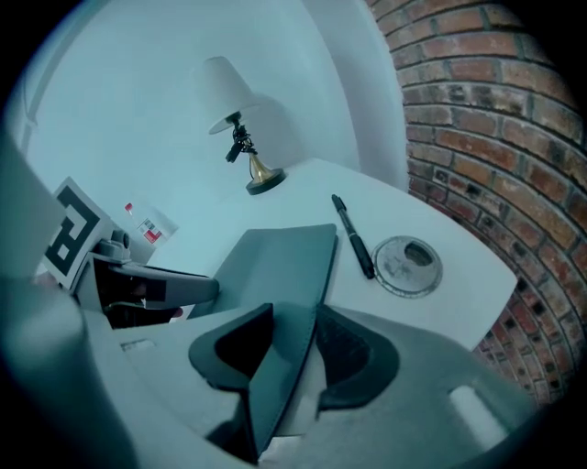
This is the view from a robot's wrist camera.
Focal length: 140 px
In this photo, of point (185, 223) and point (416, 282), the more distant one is point (185, 223).
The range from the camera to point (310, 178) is 328 millimetres.
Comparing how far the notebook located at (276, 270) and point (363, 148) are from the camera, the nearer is the notebook located at (276, 270).
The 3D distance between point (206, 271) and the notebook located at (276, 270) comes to 152 millimetres.
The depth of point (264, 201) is 322 millimetres.
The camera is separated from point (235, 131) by 298 millimetres.
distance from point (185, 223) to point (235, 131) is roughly 455 millimetres
